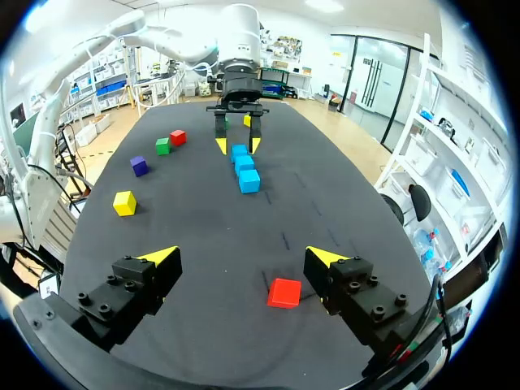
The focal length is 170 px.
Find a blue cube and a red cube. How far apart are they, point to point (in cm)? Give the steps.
Blue cube: pixel (248, 179), depth ≈ 29.1 cm
Red cube: pixel (284, 292), depth ≈ 15.9 cm
Difference across the image ≈ 13.6 cm
Depth difference = 29.1 - 15.9 = 13.2 cm
Distance = √(difference across the image² + depth difference²) = √(13.6² + 13.2²) = 19.0 cm
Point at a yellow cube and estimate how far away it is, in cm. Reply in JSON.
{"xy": [125, 203], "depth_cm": 22.1}
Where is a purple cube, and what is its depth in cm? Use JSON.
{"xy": [140, 166], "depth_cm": 30.1}
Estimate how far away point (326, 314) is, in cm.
16.1
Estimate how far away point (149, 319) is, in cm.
13.5
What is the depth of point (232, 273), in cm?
20.1
